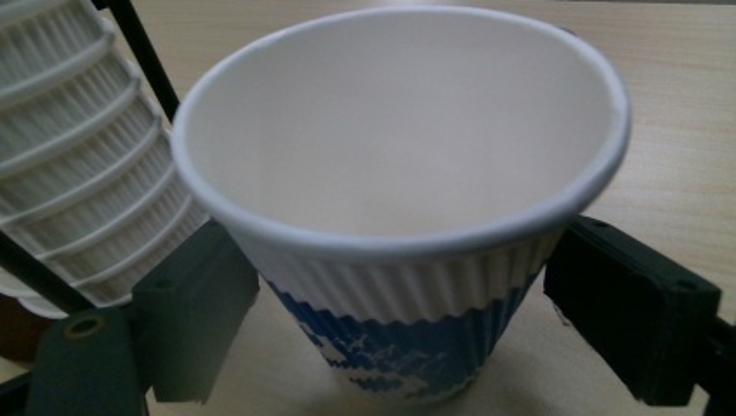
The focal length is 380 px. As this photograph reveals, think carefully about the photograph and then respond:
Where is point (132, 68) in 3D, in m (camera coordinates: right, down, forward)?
(-0.078, -0.047, 0.125)

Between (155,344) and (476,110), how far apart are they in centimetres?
8.9

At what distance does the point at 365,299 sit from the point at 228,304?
0.148ft

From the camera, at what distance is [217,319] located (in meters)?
0.07

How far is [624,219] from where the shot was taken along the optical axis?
0.15 metres

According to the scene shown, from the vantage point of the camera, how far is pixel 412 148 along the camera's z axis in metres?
0.11

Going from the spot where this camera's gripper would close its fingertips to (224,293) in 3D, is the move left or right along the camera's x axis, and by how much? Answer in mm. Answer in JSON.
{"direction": "left", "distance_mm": 38}

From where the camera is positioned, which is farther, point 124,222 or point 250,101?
point 124,222

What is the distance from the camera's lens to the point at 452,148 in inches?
4.34

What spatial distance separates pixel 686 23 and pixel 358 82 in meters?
0.31

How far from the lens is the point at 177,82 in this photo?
0.985 ft

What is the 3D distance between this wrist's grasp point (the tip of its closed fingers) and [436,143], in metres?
0.03

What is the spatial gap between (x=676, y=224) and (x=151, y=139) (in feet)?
0.66

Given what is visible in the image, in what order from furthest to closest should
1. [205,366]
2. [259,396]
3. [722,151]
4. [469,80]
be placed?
[722,151], [259,396], [469,80], [205,366]

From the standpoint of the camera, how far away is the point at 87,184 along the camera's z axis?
0.11m

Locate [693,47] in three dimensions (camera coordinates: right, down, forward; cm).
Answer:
(21.6, -10.6, 24.8)

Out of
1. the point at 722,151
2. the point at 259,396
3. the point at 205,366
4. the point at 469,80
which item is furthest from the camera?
the point at 722,151

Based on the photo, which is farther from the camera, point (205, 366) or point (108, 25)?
point (108, 25)

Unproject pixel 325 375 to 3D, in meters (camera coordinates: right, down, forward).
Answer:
(-0.014, 0.055, 0.123)

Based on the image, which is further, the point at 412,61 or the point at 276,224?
the point at 412,61

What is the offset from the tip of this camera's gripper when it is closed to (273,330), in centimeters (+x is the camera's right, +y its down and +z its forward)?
(-4.3, 3.8, 2.4)

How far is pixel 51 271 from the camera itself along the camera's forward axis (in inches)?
4.25

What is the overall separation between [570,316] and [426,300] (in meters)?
0.06

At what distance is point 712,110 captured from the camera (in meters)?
0.20

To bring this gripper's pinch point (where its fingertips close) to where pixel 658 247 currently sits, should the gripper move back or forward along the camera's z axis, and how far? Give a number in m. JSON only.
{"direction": "forward", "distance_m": 0.030}

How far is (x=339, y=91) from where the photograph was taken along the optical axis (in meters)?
0.10
